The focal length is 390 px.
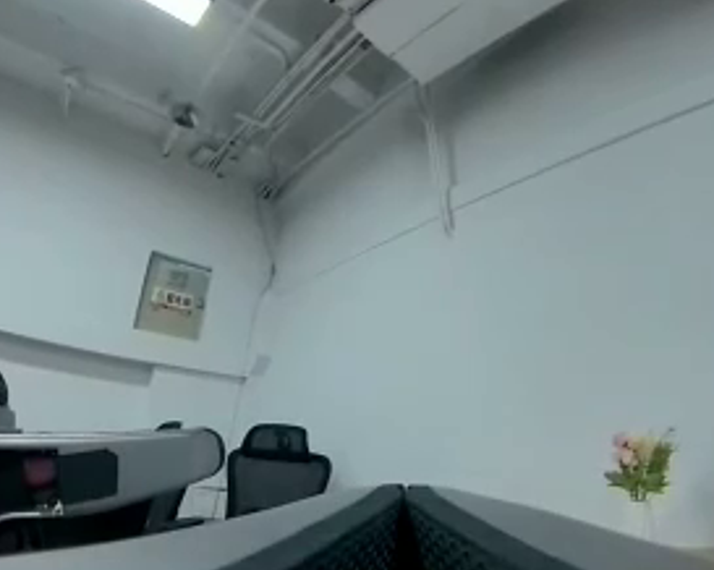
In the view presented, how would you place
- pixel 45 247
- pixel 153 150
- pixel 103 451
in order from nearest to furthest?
pixel 103 451
pixel 45 247
pixel 153 150

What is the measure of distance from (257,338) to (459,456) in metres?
1.924

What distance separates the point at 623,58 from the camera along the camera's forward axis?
1296 mm

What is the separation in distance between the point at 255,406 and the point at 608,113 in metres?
2.785

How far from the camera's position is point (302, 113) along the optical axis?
8.906 feet

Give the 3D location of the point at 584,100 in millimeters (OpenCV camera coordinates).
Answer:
(939, -795, 1412)

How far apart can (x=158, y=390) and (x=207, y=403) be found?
0.356m

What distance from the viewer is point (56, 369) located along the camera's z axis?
2.189 m

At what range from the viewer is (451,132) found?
204.5cm

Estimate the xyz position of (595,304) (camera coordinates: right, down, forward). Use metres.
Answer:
(0.800, 0.064, 1.181)

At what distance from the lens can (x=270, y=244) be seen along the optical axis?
3295 millimetres

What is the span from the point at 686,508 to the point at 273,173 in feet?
10.792

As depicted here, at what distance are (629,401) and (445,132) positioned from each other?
1.659m

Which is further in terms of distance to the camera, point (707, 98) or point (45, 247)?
point (45, 247)

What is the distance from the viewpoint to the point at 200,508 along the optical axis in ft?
7.675

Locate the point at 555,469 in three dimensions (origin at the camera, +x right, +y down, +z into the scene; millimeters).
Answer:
(651, 621, 1131)

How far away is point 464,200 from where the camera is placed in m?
1.788

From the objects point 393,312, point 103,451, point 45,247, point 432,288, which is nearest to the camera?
point 103,451

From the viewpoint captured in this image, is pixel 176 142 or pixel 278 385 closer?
pixel 278 385

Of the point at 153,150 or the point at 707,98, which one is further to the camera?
the point at 153,150

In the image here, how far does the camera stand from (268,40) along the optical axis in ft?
7.102

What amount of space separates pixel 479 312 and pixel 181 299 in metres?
2.110

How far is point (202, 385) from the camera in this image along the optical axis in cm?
270.2
